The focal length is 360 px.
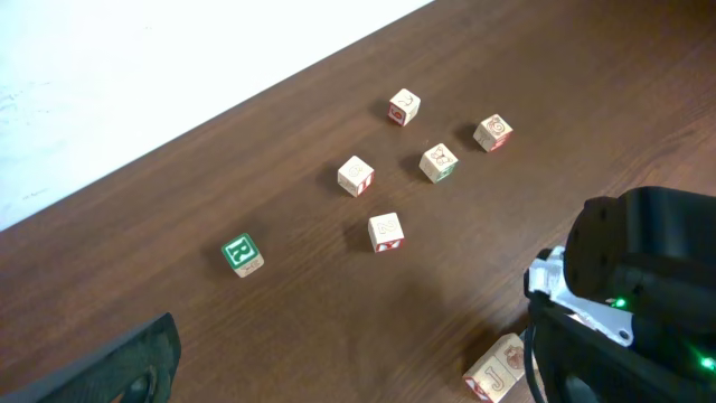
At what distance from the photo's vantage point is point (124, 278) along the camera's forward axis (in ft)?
1.263

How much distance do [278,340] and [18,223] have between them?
0.329 metres

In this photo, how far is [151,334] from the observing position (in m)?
0.083

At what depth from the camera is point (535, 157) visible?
47.7 centimetres

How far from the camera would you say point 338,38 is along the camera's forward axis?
20.95 inches

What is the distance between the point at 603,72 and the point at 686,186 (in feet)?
0.677

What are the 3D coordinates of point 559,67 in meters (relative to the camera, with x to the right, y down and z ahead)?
(0.310, -0.207, 0.555)

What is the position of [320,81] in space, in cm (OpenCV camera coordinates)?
(-5.6, -17.3, 52.2)

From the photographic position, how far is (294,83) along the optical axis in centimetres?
51.7

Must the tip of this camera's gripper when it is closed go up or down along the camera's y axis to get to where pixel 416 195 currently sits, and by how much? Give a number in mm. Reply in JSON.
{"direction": "up", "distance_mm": 42}

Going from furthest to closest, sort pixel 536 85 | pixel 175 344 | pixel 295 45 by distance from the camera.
pixel 536 85 → pixel 295 45 → pixel 175 344

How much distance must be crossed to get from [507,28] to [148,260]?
62.0cm

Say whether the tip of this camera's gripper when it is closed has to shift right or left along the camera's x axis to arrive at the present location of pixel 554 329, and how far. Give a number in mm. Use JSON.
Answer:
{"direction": "right", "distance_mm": 48}

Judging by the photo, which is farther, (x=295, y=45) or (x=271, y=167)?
(x=295, y=45)

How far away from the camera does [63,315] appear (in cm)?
36.6

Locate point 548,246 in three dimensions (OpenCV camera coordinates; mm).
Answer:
(221, 52, 421)

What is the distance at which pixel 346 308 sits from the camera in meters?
0.380

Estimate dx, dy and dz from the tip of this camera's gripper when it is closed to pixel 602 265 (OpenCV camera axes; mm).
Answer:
(123, -2, 85)

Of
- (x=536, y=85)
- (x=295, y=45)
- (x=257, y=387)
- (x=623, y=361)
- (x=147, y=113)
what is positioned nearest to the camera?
(x=623, y=361)

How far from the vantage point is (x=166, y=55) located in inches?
15.00

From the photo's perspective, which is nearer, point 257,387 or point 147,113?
point 257,387

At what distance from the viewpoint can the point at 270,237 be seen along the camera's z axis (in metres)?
0.412

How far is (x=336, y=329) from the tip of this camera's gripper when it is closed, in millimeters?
292

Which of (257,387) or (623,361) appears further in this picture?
(257,387)

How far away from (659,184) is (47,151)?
0.718 meters

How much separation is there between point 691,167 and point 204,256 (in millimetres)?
629

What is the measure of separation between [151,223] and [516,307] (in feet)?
1.368
